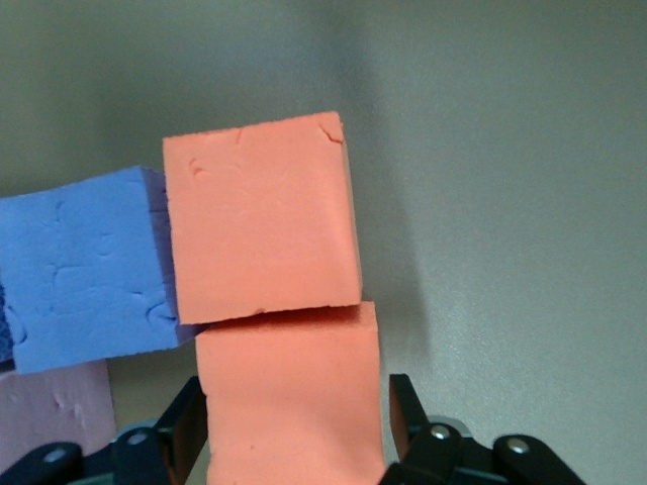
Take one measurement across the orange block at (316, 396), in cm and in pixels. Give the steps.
True size ≈ 5.5 cm
Edges: (208, 405), (378, 392)
Apparent size = √((378 − 208)² + (405 − 392)²) = 170 px
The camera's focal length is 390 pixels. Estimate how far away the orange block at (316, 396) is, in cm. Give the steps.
Distance from the camera = focal length × true size / apparent size = 390 × 5.5 / 170 = 12.6 cm
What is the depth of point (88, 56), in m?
0.193
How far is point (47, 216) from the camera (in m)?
0.132
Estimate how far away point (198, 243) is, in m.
0.125
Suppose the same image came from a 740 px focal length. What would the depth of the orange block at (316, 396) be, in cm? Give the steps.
Distance from the camera = focal length × true size / apparent size = 740 × 5.5 / 170 = 23.9 cm
